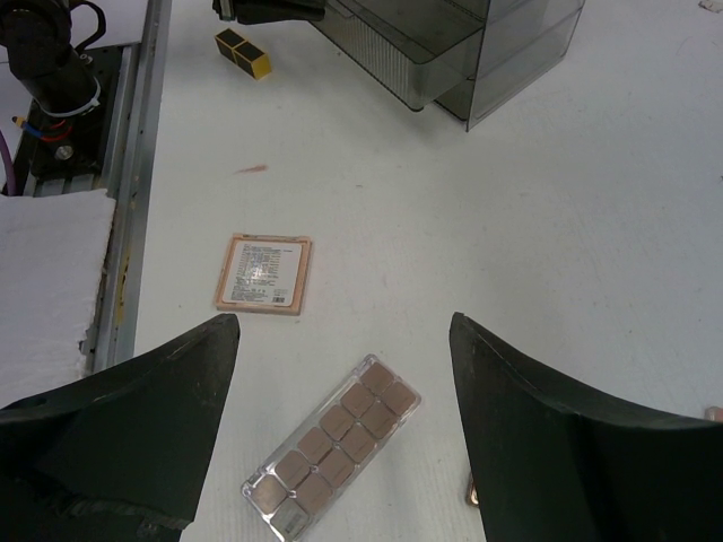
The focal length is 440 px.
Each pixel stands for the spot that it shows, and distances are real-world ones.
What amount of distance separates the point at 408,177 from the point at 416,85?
8.5 centimetres

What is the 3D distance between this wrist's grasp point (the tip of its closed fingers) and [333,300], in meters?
0.216

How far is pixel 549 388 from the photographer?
0.086m

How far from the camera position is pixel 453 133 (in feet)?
1.457

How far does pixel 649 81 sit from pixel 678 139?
83mm

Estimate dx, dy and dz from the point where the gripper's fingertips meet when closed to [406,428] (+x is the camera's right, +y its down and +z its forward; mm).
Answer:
(38, 91, 165)

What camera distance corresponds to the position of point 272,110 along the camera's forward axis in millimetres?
476

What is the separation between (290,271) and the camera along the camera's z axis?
0.369 metres

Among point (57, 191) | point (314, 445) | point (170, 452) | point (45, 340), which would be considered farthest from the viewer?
point (57, 191)

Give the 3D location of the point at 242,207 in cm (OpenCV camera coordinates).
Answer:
(-11.3, -6.6, 41.6)

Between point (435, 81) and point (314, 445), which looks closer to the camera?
point (314, 445)

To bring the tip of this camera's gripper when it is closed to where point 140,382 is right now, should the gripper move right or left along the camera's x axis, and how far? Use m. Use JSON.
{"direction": "left", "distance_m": 0.038}

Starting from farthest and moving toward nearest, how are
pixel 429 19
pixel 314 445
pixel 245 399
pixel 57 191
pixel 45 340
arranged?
pixel 57 191
pixel 429 19
pixel 45 340
pixel 245 399
pixel 314 445

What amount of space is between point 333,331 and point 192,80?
0.359 meters

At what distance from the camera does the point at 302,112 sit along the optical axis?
0.471 metres

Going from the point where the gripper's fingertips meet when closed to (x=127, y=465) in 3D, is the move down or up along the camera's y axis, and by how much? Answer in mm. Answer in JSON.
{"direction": "down", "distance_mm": 18}

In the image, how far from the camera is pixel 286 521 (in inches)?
11.07

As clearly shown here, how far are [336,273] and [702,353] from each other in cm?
28.6

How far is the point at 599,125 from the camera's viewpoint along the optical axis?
43.7 centimetres

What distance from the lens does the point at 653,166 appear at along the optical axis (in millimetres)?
409

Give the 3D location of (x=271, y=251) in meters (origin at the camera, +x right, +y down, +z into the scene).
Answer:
(-0.077, -0.023, 0.380)

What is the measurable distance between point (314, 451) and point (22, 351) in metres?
0.259

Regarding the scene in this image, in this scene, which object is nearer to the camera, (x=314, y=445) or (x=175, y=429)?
(x=175, y=429)

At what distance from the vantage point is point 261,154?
44.7 centimetres

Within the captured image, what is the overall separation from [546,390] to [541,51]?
45.3 centimetres

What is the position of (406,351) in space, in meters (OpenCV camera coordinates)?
(0.034, 0.057, 0.341)

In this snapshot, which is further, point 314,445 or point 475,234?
point 475,234
